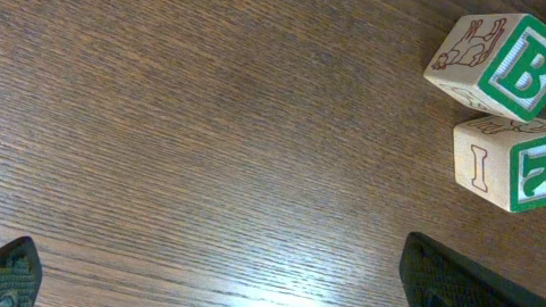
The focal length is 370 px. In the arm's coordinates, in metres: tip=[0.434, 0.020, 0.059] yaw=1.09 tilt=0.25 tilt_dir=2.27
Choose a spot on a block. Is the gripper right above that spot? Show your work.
Block: pixel (503, 61)
Where the gripper would land: (207, 168)
Gap right in the picture ≈ 0.104 m
Gap up in the picture ≈ 0.049 m
Picture right, in the arm's axes = (cos(yaw), sin(yaw)) = (cos(1.09), sin(1.09)) = (0.462, 0.887)
Picture up, in the arm's axes = (-sin(yaw), cos(yaw)) = (-0.887, 0.462)
Move = gap right × picture right + gap up × picture up = 0.104 × (0.462, 0.887) + 0.049 × (-0.887, 0.462) = (0.005, 0.115) m
Target = tip + move = (0.434, 0.020) + (0.005, 0.115) = (0.439, 0.135) m
Length of the move = √(0.005² + 0.115²) = 0.115 m
Lined up (within 0.02 m)? 0.115 ≥ 0.02, so no
